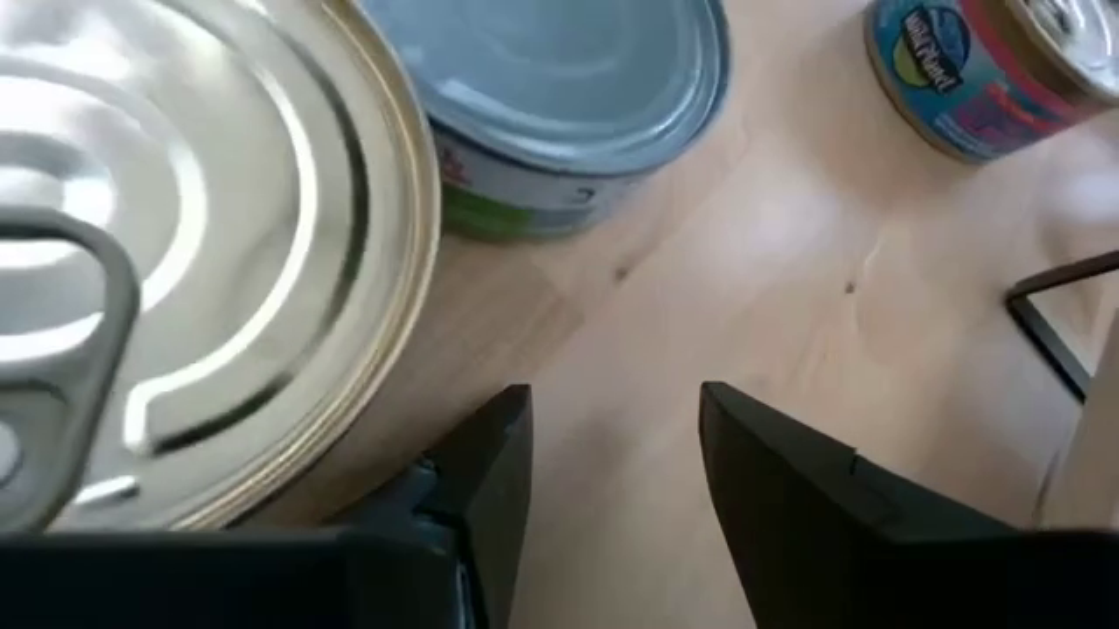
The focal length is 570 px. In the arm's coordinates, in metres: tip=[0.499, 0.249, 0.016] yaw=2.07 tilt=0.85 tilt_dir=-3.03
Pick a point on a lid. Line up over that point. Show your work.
Lid: pixel (572, 81)
Going straight down, the gripper lands at: (584, 421)
Error right in the image ≈ -0.020 m
Error up in the image ≈ 0.049 m
Image right, in the arm's axes = (cos(yaw), sin(yaw)) = (cos(2.07), sin(2.07)) = (-0.479, 0.878)
Image up, in the arm's axes = (-sin(yaw), cos(yaw)) = (-0.878, -0.479)
Move = error right * image right + error up * image up = -0.020 * (-0.479, 0.878) + 0.049 * (-0.878, -0.479) = (-0.033, -0.041) m
Target = tip + move = (0.499, 0.249) + (-0.033, -0.041) = (0.466, 0.208) m
Length of the move = sqrt((-0.033)^2 + (-0.041)^2) = 0.053 m
Already lined up (within 0.02 m)? 0.053 >= 0.02, so no
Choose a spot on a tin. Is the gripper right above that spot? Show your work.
Tin: pixel (992, 67)
Going straight down, the gripper lands at: (584, 421)
Error right in the image ≈ 0.124 m
Error up in the image ≈ 0.114 m
Image right, in the arm's axes = (cos(yaw), sin(yaw)) = (cos(2.07), sin(2.07)) = (-0.479, 0.878)
Image up, in the arm's axes = (-sin(yaw), cos(yaw)) = (-0.878, -0.479)
Move = error right * image right + error up * image up = 0.124 * (-0.479, 0.878) + 0.114 * (-0.878, -0.479) = (-0.159, 0.054) m
Target = tip + move = (0.499, 0.249) + (-0.159, 0.054) = (0.340, 0.303) m
Length of the move = sqrt((-0.159)^2 + 0.054^2) = 0.168 m
Lined up (within 0.02 m)? 0.168 >= 0.02, so no
